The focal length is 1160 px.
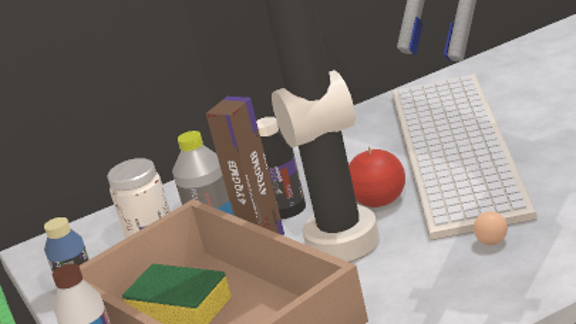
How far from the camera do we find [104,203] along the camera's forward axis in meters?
1.71

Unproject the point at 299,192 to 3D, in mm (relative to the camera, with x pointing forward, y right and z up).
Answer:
(1524, 15, -40)

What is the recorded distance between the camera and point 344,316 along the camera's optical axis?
1.25 m

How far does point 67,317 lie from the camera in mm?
1237

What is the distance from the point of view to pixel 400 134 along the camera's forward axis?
1.68m

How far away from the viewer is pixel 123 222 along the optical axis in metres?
1.48

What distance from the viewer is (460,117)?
1.65 m

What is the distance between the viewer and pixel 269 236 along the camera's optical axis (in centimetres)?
134.2

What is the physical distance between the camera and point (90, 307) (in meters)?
1.24

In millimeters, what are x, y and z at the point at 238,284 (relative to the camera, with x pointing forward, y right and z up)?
(1401, -60, -149)

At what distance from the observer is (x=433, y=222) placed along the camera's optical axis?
4.633 feet

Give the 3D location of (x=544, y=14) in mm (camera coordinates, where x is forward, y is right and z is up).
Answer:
(1953, 430, 247)
